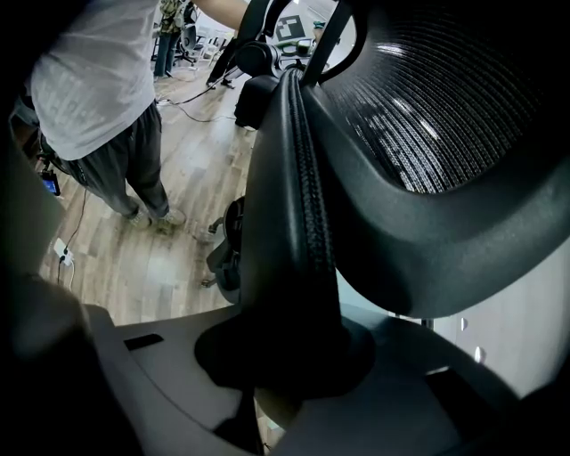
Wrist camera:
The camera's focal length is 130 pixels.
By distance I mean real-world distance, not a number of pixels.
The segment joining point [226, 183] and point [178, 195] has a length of 45.1 centimeters.
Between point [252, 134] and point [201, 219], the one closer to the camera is point [201, 219].
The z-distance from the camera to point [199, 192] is 101.7 centimeters.
